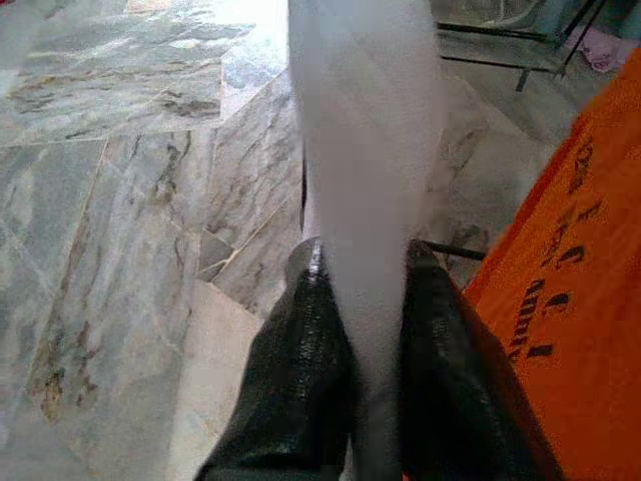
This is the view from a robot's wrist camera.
Which object lies further away from the lens, the point at (492, 156) or the point at (240, 23)? Tell me briefly. Answer: The point at (240, 23) is more distant.
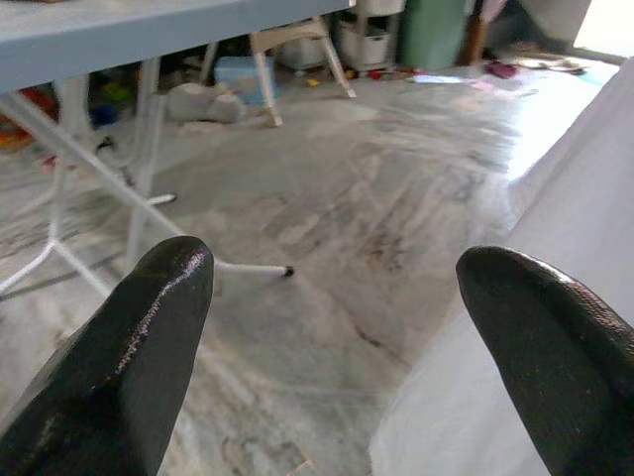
Which object lies further away from the lens, the point at (284, 347) or the point at (8, 249)? Tell me briefly. Answer: The point at (8, 249) is more distant.
